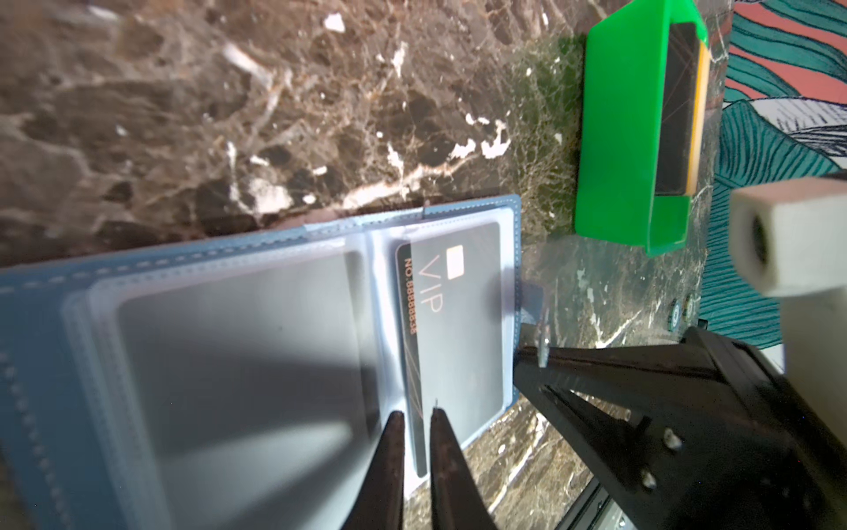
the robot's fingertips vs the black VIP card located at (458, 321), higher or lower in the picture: Lower
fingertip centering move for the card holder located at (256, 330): 1.5 inches left; 1.6 inches up
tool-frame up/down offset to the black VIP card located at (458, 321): 0.5 inches up
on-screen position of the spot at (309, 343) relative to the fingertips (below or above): Above
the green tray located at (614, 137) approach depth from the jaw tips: 4.3 inches
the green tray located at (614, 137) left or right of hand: Right
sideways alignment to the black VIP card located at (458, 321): 0.7 inches right
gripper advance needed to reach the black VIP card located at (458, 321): 1.3 inches
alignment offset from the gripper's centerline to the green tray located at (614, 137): 4.4 inches right; 2.7 inches up
